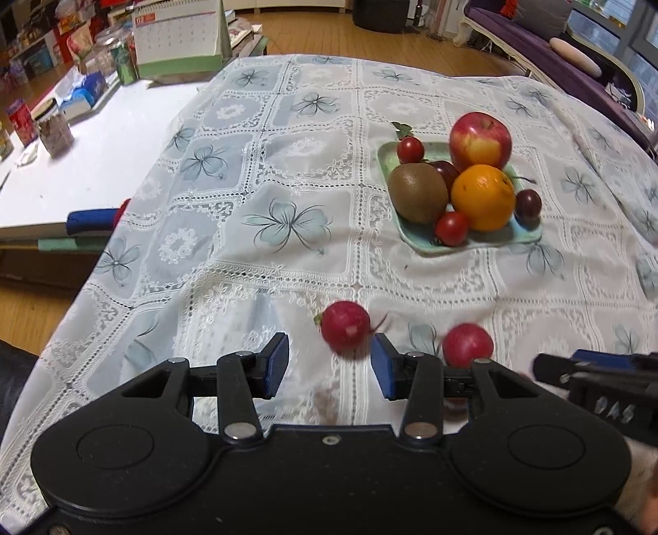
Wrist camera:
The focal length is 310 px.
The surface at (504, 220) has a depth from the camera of 270mm.
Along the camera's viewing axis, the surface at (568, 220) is 307mm out.
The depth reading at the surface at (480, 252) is 279mm.
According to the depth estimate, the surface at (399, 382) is 101mm from the camera.
